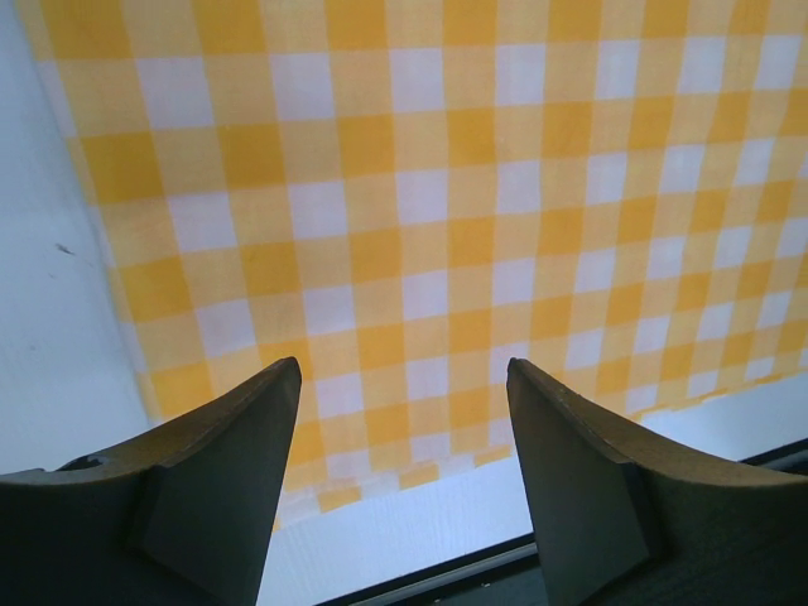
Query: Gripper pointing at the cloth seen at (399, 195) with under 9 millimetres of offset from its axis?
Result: Nope.
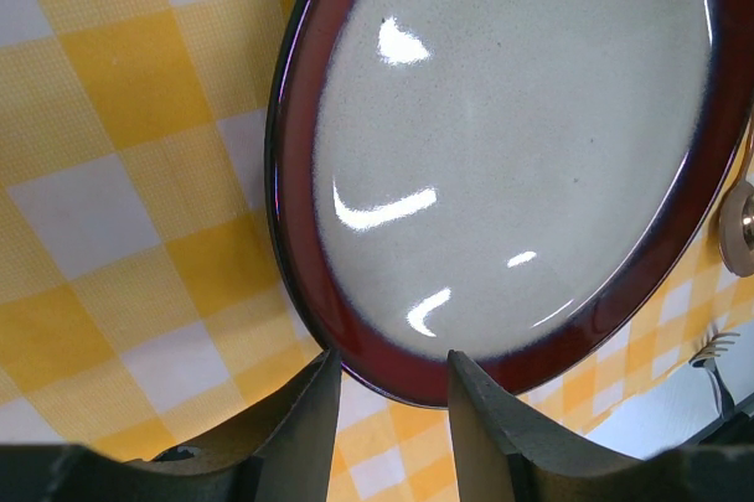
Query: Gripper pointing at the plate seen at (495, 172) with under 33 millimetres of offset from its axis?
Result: Nope.
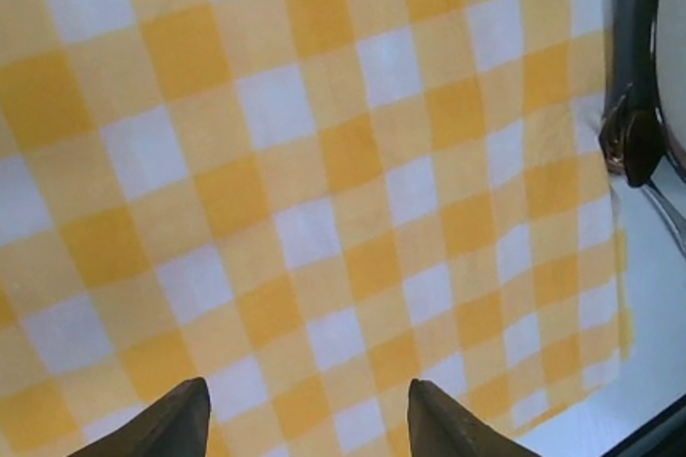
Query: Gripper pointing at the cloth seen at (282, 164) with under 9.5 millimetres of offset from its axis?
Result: Nope.
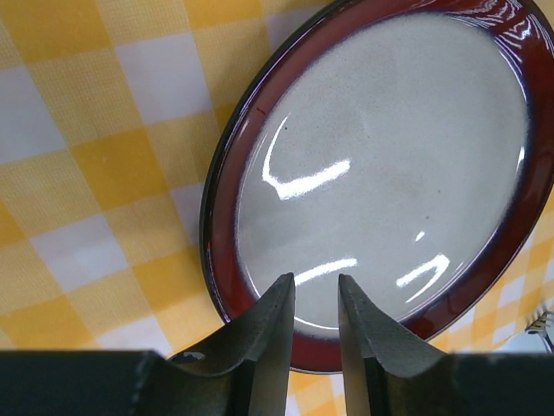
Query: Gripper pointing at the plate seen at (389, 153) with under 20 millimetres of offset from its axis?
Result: Nope.
